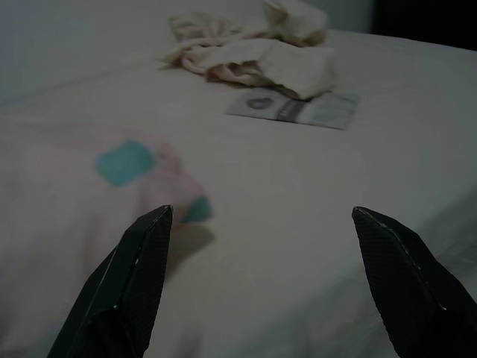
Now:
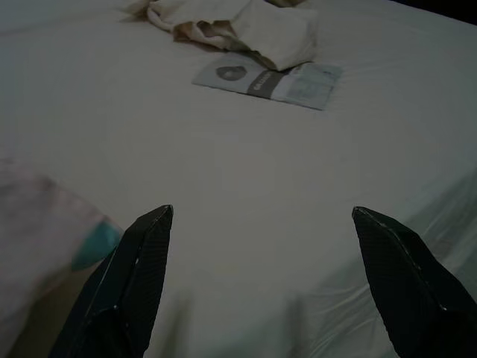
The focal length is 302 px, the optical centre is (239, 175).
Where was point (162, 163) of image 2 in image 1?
[202, 177]
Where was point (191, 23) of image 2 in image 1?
[221, 65]
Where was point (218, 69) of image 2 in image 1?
[247, 101]
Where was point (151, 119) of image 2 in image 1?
[191, 143]
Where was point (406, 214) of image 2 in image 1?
[431, 213]
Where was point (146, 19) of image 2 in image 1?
[181, 66]
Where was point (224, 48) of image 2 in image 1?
[251, 85]
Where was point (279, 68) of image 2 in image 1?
[302, 98]
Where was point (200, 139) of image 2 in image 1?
[234, 157]
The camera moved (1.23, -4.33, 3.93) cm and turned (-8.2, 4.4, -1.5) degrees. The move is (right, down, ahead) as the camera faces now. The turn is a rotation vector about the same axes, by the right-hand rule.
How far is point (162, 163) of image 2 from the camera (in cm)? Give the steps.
In image 1: (202, 177)
Lens distortion: small
Corrected for the turn = (202, 177) rotated by (8.2, -4.4, 1.5) degrees = (178, 132)
Parallax in y = 132 - 163 = -31 px
Pixels from centre = 132 - 175 = -43 px
Depth = (focal length * move down - pixels from centre * move ahead) / parallax = (302 * (-4.33) - (-43) * 3.93) / (-31) = (-1307.66 - (-168.99)) / (-31) = -1138.67 / (-31) = 36.7 cm
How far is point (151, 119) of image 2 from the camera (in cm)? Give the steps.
In image 1: (191, 143)
Lens distortion: small
Corrected for the turn = (191, 143) rotated by (8.2, -4.4, 1.5) degrees = (167, 96)
Parallax in y = 96 - 119 = -23 px
Pixels from centre = 96 - 175 = -79 px
Depth = (focal length * move down - pixels from centre * move ahead) / parallax = (302 * (-4.33) - (-79) * 3.93) / (-23) = (-1307.66 - (-310.47)) / (-23) = -997.19 / (-23) = 43.4 cm
